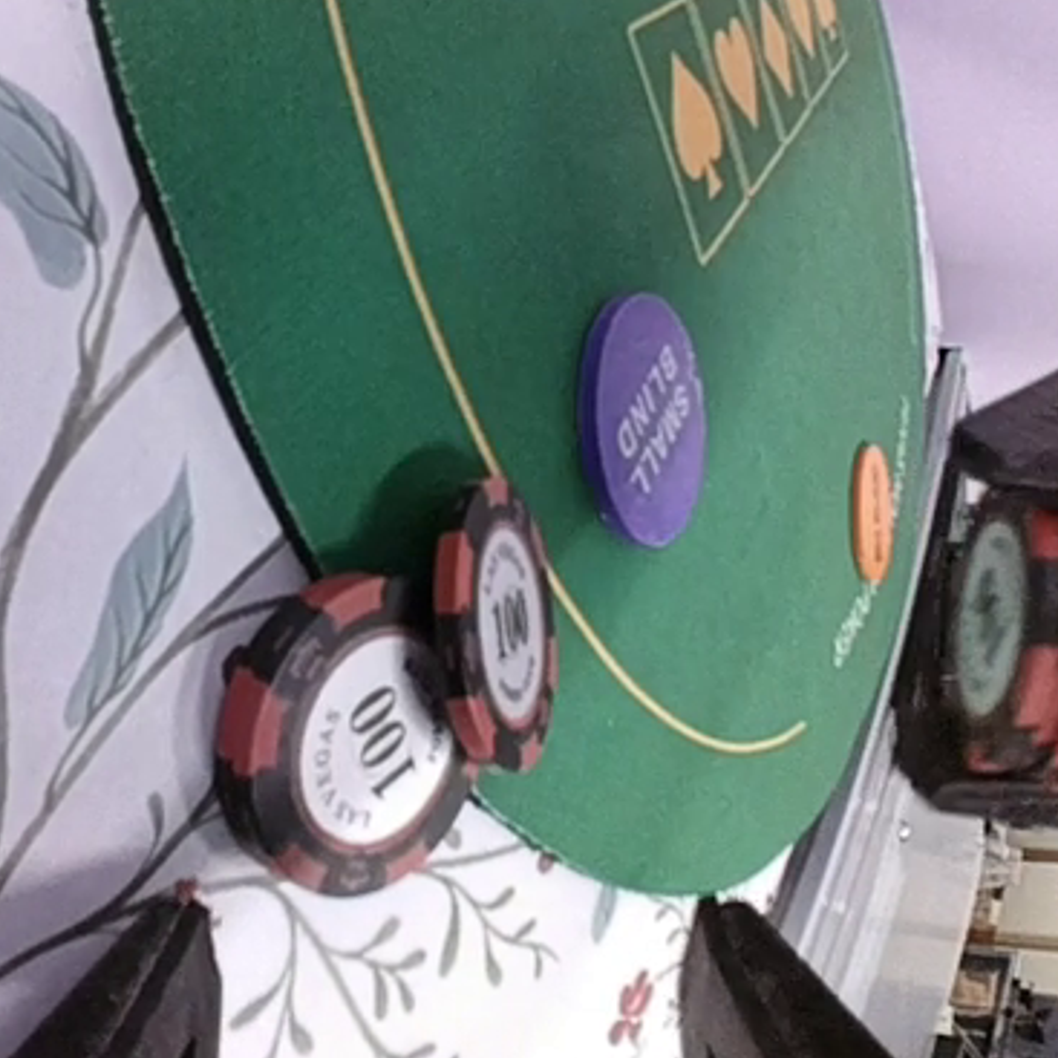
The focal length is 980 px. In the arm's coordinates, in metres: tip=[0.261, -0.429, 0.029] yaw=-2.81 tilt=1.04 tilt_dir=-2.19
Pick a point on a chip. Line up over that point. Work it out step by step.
Chip: pixel (497, 635)
Going straight down, the gripper lands at: (319, 908)
Gap right in the picture: about 0.025 m
Gap up in the picture: about 0.030 m
Picture right, in the arm's axes = (cos(yaw), sin(yaw)) = (cos(-2.81), sin(-2.81)) = (-0.946, -0.326)
Picture up, in the arm's axes = (-sin(yaw), cos(yaw)) = (0.326, -0.946)
Move = gap right * picture right + gap up * picture up = 0.025 * (-0.946, -0.326) + 0.030 * (0.326, -0.946) = (-0.014, -0.037) m
Target = tip + move = (0.261, -0.429) + (-0.014, -0.037) = (0.247, -0.466) m
Distance to move = sqrt((-0.014)^2 + (-0.037)^2) = 0.040 m
Lined up before moving (within 0.02 m)? 0.040 >= 0.02, so no
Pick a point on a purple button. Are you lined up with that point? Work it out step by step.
Purple button: pixel (638, 393)
Going straight down, the gripper lands at: (319, 908)
Gap right in the picture: about 0.081 m
Gap up in the picture: about 0.068 m
Picture right, in the arm's axes = (cos(yaw), sin(yaw)) = (cos(-2.81), sin(-2.81)) = (-0.946, -0.326)
Picture up, in the arm's axes = (-sin(yaw), cos(yaw)) = (0.326, -0.946)
Move = gap right * picture right + gap up * picture up = 0.081 * (-0.946, -0.326) + 0.068 * (0.326, -0.946) = (-0.054, -0.091) m
Target = tip + move = (0.261, -0.429) + (-0.054, -0.091) = (0.207, -0.520) m
Distance to move = sqrt((-0.054)^2 + (-0.091)^2) = 0.106 m
Lined up (within 0.02 m)? 0.106 >= 0.02, so no
